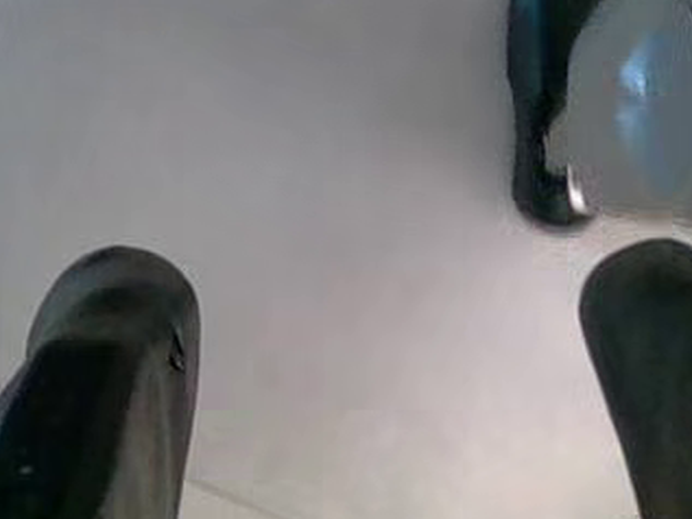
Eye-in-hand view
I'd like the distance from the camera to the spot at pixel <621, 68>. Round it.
28 centimeters

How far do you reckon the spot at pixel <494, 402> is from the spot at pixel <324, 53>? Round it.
28 centimeters

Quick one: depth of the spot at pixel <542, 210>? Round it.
58 centimeters

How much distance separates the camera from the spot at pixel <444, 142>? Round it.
60 centimeters

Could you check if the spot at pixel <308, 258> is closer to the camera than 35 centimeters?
nope

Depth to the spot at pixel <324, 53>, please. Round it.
59 centimeters

